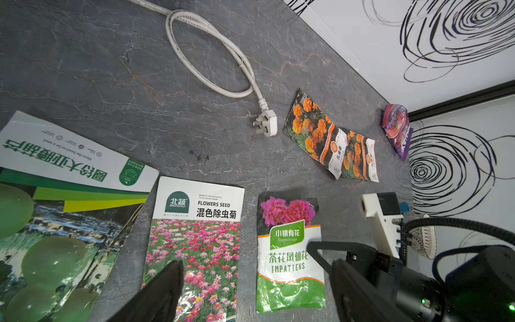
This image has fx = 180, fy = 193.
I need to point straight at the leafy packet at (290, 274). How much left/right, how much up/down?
5.1 cm right, 16.8 cm down
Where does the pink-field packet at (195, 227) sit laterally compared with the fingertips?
7.1 cm left
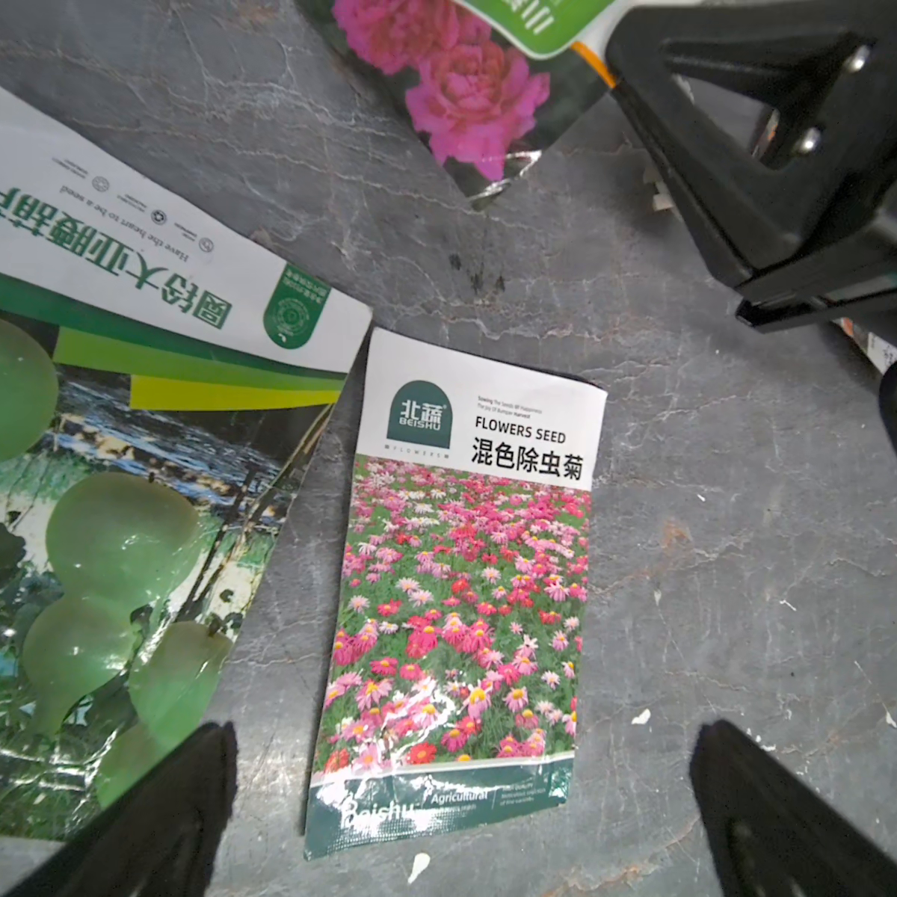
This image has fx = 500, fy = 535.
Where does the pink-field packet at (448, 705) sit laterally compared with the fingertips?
0.5 cm left
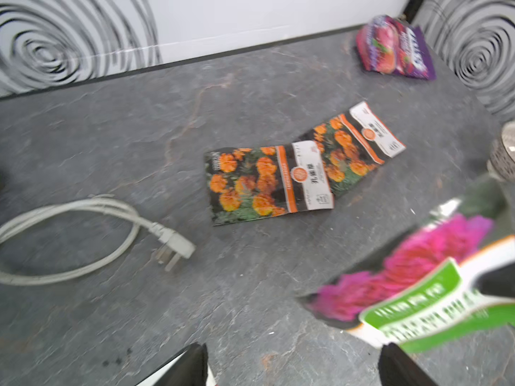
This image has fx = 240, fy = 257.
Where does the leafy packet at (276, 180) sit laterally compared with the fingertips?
2.2 cm left
